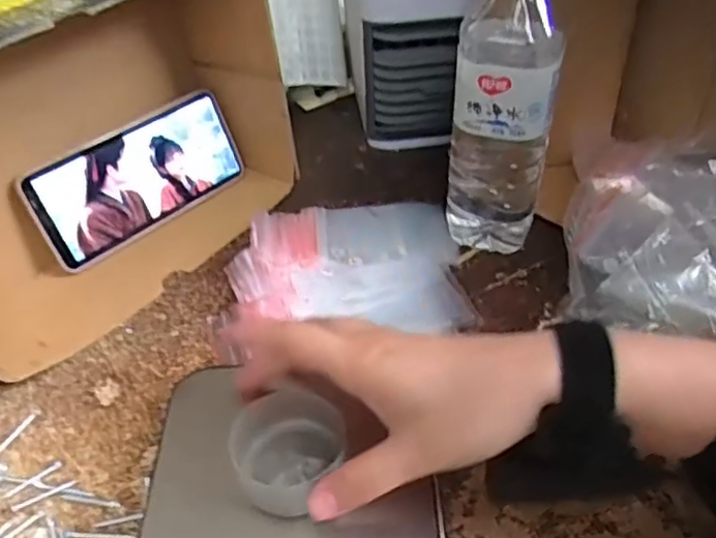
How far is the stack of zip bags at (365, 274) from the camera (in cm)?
48.1
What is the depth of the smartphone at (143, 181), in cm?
51.0
